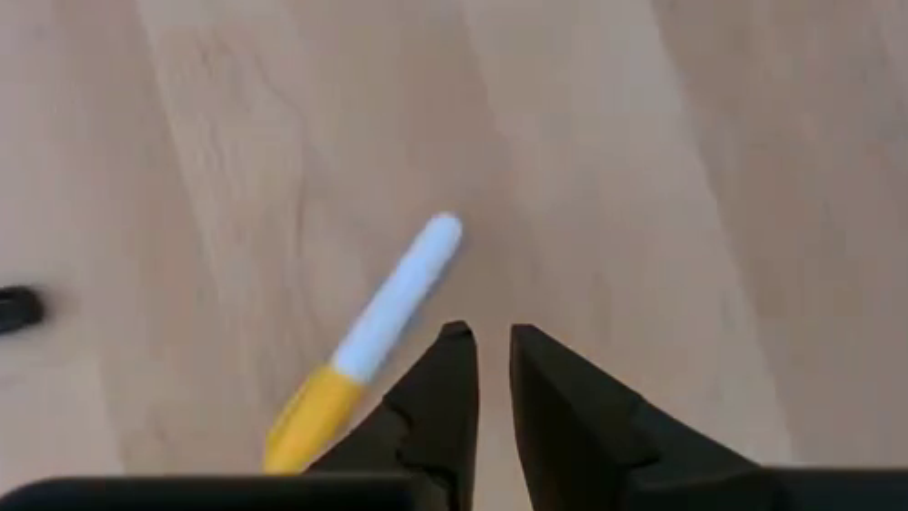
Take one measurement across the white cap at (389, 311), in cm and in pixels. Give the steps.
Actual span ≈ 5.4 cm
Edges: (346, 375), (454, 217)
Span in pixels = √((454 − 346)² + (375 − 217)²) = 191 px
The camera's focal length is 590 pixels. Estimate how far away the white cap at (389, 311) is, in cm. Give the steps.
Distance from the camera = focal length × actual span ÷ span in pixels = 590 × 5.4 ÷ 191 = 16.7 cm
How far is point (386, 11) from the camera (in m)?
0.167
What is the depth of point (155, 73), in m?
0.181
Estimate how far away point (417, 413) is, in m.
0.071
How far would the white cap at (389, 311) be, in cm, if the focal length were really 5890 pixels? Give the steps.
Distance from the camera = focal length × actual span ÷ span in pixels = 5890 × 5.4 ÷ 191 = 166.5 cm
